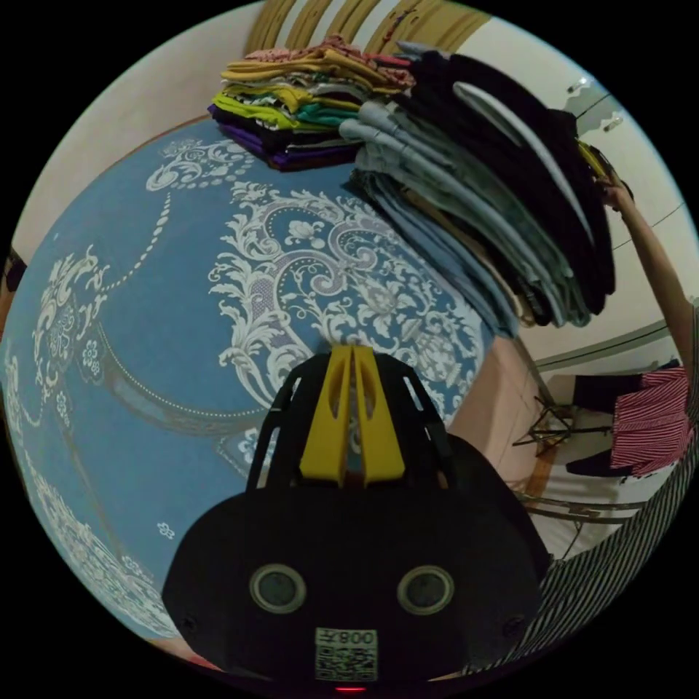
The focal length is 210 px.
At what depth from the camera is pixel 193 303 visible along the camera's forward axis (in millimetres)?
324

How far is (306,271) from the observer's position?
40.8 cm

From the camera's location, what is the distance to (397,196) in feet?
1.420

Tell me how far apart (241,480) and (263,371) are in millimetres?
199

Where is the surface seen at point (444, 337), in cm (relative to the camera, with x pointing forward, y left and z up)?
(46.9, -22.6, 4.7)

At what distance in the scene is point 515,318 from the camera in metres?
0.454

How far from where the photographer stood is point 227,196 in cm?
39.1

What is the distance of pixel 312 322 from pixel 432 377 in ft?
0.920

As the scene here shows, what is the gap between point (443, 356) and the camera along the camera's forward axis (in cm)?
45.7

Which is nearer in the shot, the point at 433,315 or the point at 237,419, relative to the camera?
the point at 237,419

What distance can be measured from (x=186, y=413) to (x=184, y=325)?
164 mm

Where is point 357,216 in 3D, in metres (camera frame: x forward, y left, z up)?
(0.490, -0.015, 0.385)

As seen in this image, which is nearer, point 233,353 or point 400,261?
point 233,353

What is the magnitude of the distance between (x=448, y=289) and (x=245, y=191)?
2.053ft

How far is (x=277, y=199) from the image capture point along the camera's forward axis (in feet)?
1.416

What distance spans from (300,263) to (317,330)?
0.157 meters

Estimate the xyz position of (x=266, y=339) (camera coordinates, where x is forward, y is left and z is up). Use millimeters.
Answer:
(355, 156, 31)

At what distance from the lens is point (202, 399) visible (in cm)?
29.8

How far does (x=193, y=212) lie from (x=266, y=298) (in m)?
0.356

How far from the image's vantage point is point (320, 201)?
47.0 centimetres

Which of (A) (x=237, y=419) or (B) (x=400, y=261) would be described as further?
(B) (x=400, y=261)
